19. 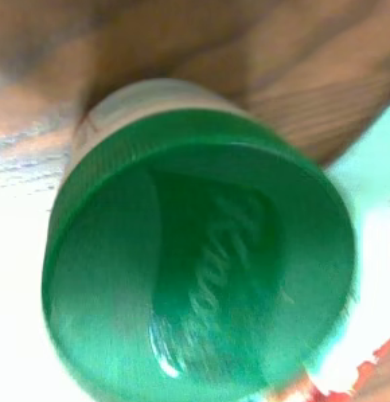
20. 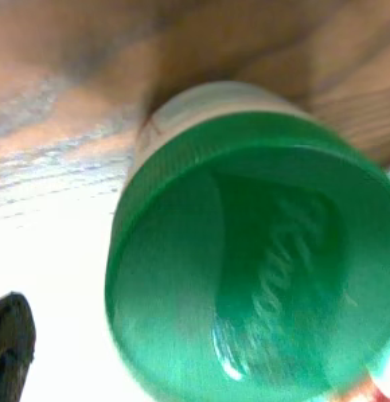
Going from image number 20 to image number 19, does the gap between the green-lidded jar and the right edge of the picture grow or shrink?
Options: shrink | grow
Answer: grow
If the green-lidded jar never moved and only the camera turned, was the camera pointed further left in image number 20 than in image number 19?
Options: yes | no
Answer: yes
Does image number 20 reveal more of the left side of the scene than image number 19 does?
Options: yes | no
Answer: yes
